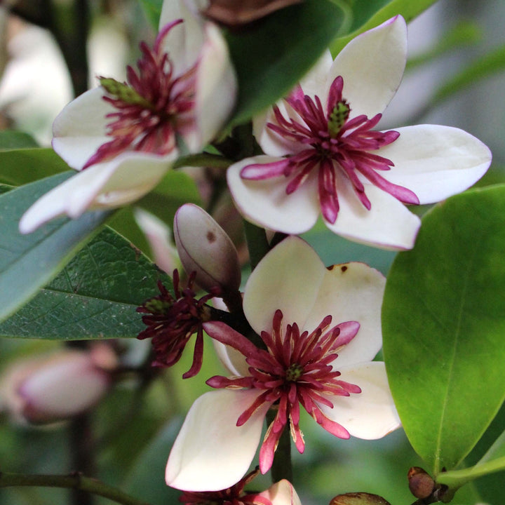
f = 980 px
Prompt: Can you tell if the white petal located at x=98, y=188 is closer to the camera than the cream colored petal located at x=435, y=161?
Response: yes

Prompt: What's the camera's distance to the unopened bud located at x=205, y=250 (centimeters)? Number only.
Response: 16.2

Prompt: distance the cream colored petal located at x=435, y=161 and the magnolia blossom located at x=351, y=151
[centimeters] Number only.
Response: 1.4

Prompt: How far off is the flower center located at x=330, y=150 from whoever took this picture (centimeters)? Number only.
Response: 15.9

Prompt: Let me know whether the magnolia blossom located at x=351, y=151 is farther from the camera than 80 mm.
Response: yes

